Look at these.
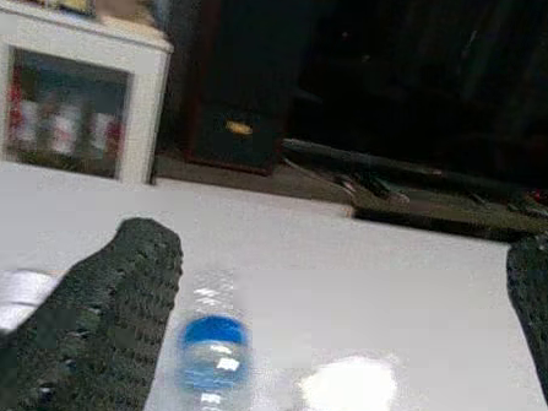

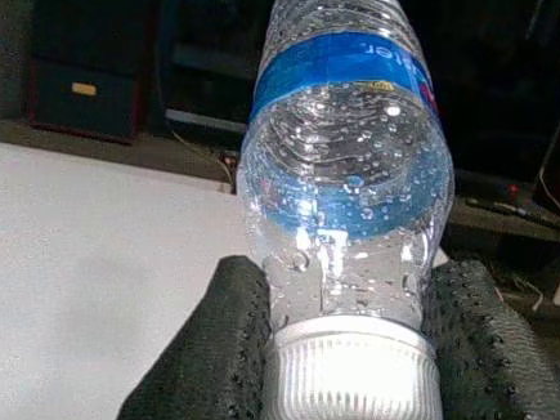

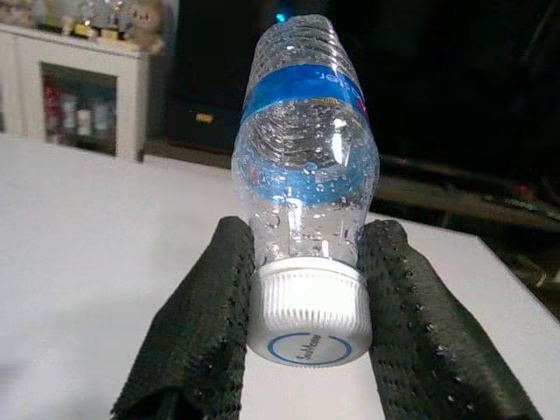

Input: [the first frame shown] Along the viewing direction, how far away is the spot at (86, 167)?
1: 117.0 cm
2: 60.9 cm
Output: 1
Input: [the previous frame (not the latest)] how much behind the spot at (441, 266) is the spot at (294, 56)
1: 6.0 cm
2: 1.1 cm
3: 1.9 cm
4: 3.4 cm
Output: 4
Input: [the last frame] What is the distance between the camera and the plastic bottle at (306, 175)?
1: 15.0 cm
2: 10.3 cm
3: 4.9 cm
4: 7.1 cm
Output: 2
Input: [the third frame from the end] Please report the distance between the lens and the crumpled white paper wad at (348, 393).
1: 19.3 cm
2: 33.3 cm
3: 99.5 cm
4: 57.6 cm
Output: 2
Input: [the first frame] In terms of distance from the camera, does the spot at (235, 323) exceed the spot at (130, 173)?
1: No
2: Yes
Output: 1
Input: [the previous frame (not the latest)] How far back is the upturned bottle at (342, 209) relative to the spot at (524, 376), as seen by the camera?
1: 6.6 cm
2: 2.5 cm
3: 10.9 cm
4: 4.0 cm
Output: 4
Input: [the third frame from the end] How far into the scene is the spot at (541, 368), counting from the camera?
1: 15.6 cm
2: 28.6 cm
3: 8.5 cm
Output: 3
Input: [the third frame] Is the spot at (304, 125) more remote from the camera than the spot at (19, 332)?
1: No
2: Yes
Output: 1
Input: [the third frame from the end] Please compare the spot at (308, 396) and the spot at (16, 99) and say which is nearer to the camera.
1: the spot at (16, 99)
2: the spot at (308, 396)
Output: 2
